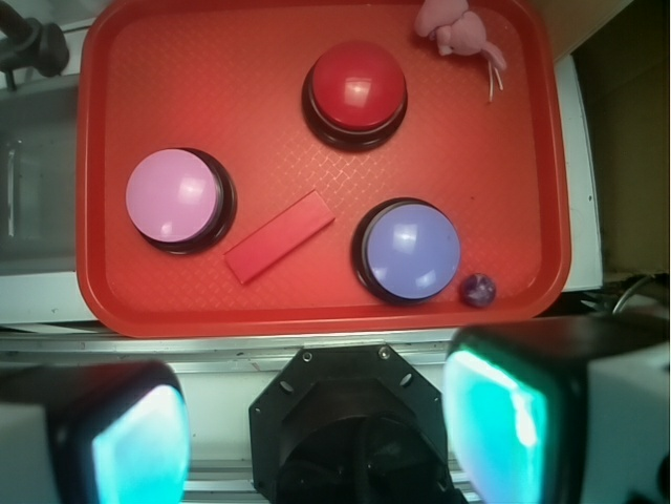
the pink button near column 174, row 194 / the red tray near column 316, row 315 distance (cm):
14.3
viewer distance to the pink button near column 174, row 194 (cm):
25.4
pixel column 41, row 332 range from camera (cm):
28.9
